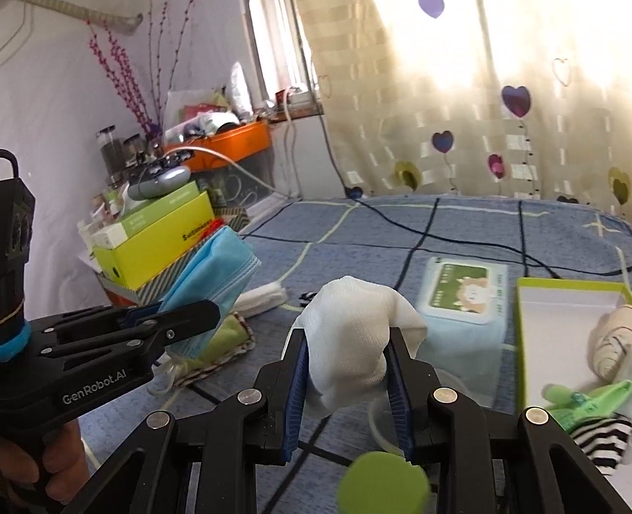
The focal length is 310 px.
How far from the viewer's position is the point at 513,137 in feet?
1.541

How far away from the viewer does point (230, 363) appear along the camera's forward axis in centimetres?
32.7

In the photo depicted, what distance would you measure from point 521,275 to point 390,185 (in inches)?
14.68

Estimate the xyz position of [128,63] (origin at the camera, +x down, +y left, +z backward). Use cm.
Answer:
(-69.3, 69.9, -79.6)

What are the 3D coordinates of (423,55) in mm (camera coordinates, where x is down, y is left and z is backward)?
(-373, -188, -449)

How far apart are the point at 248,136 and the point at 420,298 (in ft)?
2.041

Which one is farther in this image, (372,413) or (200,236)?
(200,236)

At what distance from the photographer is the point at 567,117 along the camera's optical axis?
1.169ft

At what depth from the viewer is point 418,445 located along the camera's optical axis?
62 millimetres

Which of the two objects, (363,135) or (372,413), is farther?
(363,135)

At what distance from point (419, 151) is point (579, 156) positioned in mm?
329

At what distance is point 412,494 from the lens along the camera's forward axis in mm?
126

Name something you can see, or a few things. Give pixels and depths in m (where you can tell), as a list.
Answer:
- box (530, 371)
- bedspread (464, 228): 0.468 m

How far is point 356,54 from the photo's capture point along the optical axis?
47.4cm

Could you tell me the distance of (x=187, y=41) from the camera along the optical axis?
2.397 ft

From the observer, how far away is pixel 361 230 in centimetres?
53.8

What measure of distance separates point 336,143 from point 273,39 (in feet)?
1.398
